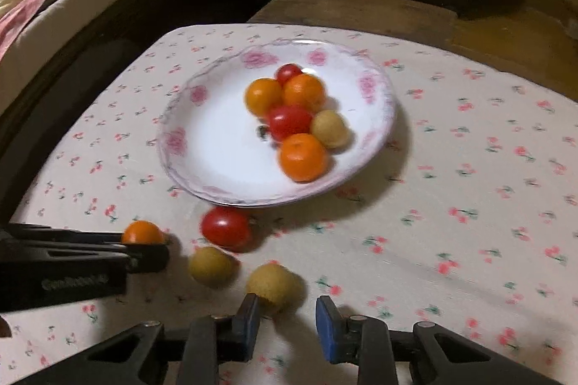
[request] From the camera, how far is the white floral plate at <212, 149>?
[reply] Around 24.6 centimetres.
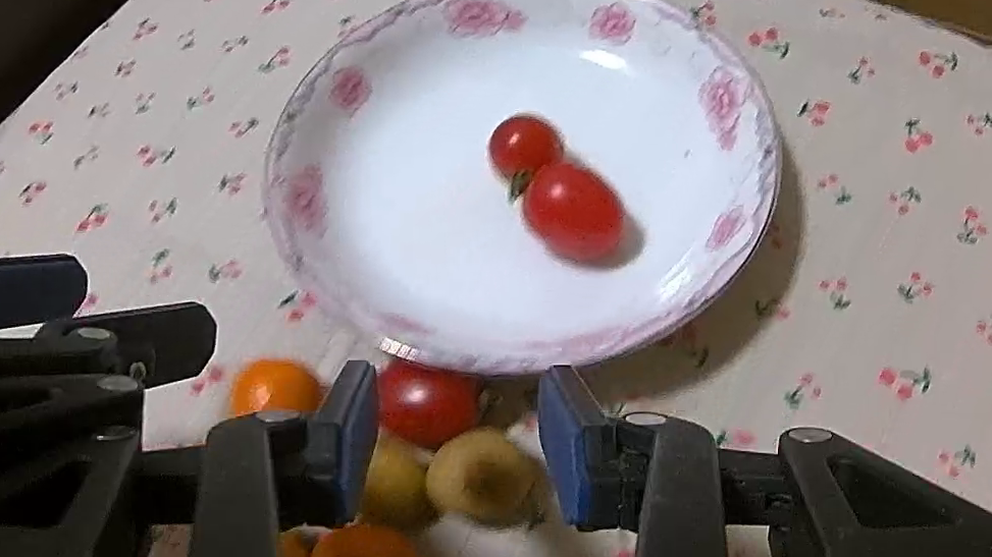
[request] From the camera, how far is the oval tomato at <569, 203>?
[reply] Around 25.2 centimetres.
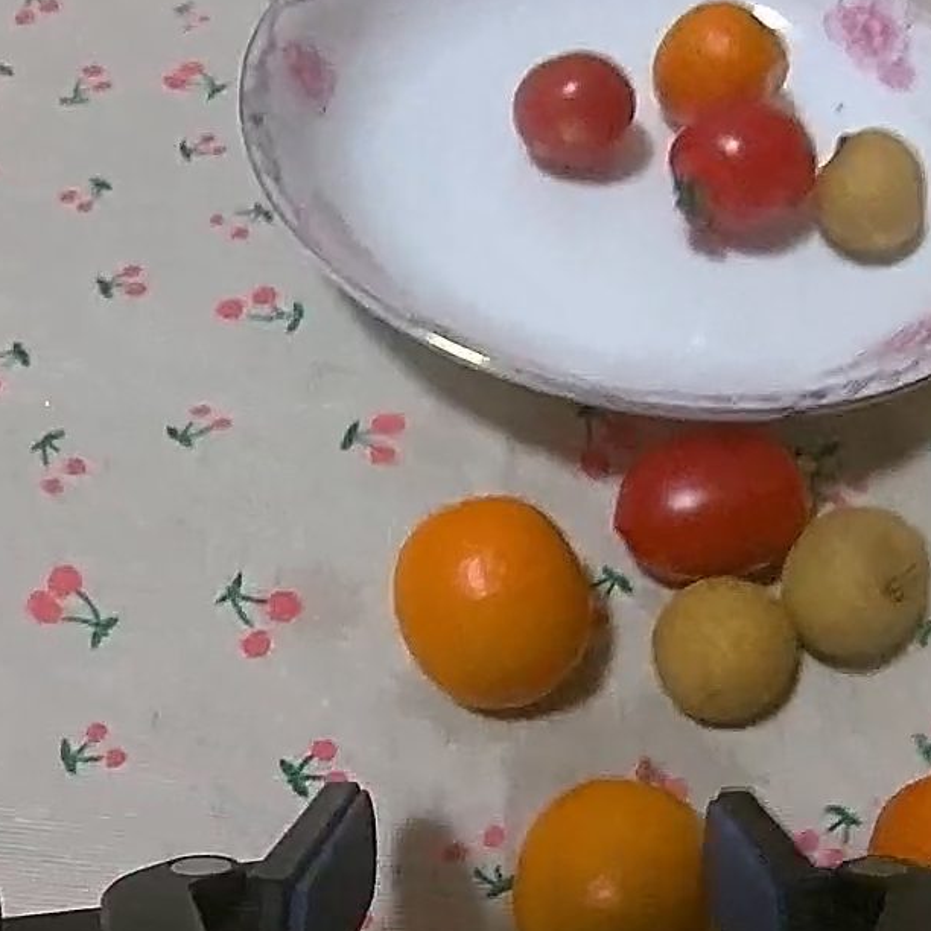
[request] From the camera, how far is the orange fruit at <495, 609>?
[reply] Around 18.5 centimetres.
